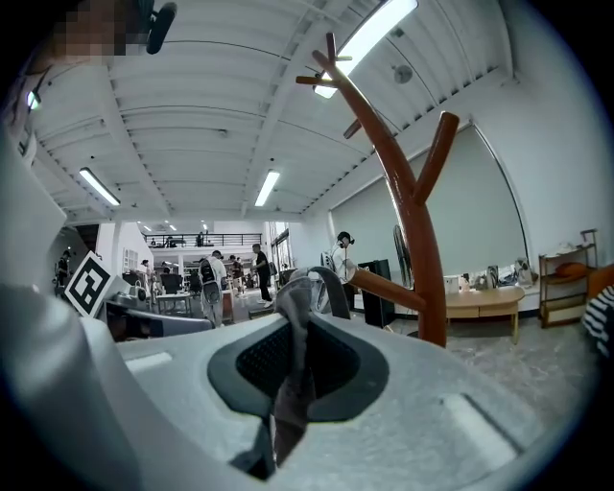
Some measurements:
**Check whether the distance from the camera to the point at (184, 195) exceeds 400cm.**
No

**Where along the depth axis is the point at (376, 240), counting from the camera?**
267cm

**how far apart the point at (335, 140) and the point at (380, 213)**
153cm

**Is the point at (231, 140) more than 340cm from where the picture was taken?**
No

